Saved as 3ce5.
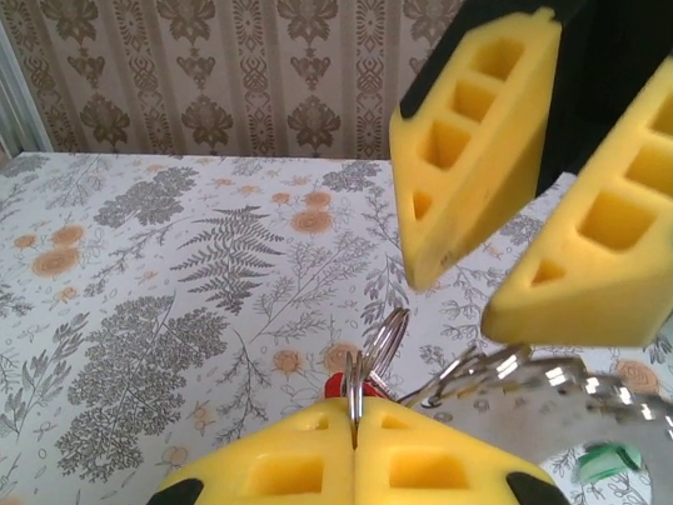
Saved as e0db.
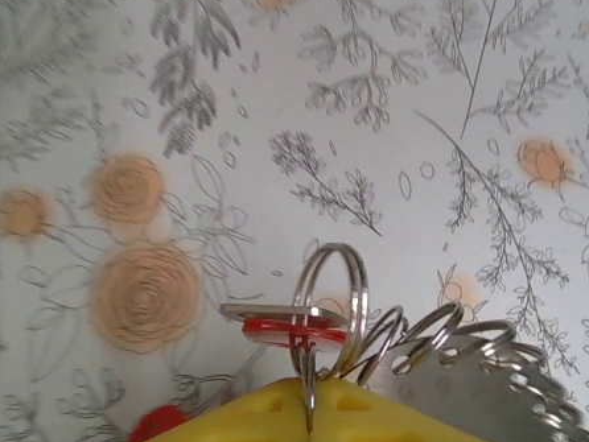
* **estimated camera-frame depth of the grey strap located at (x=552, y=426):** 12.4 centimeters
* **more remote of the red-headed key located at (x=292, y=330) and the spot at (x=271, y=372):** The spot at (x=271, y=372)
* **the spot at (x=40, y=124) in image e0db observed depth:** 20.0 centimeters
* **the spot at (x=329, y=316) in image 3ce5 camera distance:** 38.3 centimeters
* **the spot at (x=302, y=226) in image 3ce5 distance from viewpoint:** 48.2 centimeters
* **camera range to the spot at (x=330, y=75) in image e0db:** 21.3 centimeters
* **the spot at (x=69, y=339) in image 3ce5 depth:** 37.2 centimeters
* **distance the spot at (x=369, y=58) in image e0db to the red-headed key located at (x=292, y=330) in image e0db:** 14.9 centimeters
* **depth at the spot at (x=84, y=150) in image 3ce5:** 68.6 centimeters
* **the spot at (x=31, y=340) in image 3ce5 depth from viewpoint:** 37.2 centimeters
